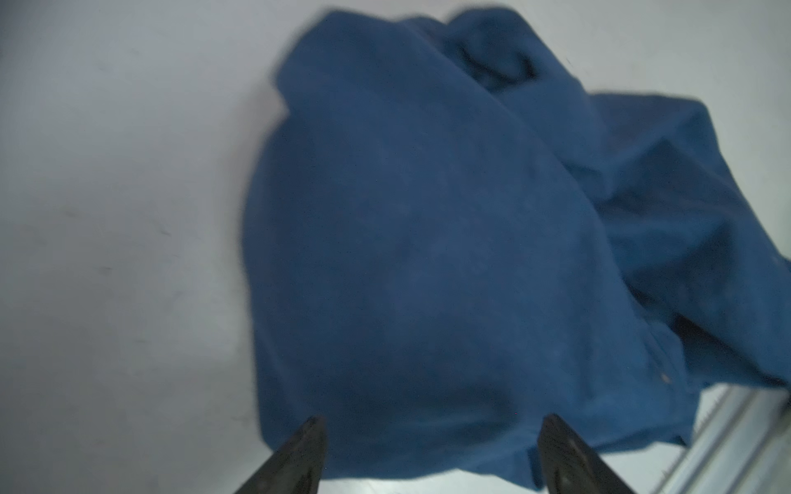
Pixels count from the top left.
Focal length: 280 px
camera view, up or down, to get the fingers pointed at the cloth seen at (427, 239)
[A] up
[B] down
[A]
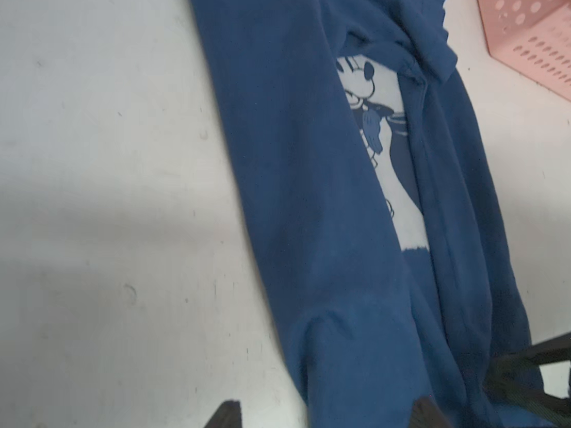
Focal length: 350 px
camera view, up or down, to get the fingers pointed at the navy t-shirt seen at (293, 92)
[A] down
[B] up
[B]
